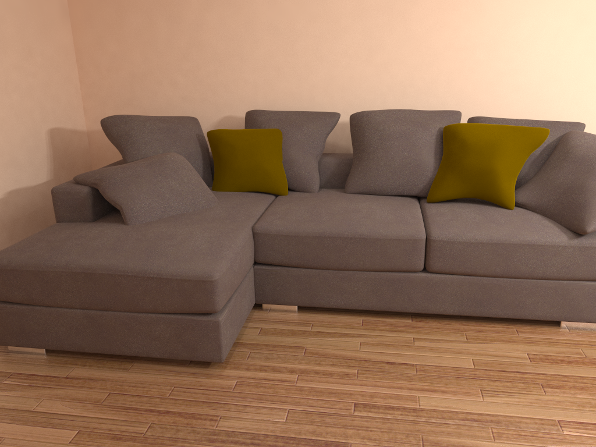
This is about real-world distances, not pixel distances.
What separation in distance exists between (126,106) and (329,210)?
228cm

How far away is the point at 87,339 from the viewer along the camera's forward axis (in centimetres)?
264

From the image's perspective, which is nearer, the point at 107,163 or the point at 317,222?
the point at 317,222

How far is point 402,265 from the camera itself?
2.92m

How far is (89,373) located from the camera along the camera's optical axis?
102 inches

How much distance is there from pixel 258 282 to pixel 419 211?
1.09 m

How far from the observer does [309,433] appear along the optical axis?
2.14m

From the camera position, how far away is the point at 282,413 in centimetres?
227

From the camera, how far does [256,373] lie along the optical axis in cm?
256

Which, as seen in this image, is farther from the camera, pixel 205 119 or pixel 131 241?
pixel 205 119

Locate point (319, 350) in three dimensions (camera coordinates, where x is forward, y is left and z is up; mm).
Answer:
(2742, -116, -676)

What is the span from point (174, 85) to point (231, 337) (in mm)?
2468

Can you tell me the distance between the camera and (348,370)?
2.57 m

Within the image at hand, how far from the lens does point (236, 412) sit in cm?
228

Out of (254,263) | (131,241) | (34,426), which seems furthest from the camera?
(254,263)

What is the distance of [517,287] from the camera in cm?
285

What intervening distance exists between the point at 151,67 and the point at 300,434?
3.28 metres

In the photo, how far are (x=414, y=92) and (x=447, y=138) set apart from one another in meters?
0.76

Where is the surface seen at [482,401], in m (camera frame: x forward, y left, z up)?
(2.32, -0.83, -0.80)

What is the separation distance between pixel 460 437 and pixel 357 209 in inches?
57.6

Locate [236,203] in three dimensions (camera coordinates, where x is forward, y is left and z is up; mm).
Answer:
(3378, 402, 131)

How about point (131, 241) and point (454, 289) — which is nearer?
point (131, 241)

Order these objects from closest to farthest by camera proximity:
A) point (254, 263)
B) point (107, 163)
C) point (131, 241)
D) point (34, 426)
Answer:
point (34, 426), point (131, 241), point (254, 263), point (107, 163)
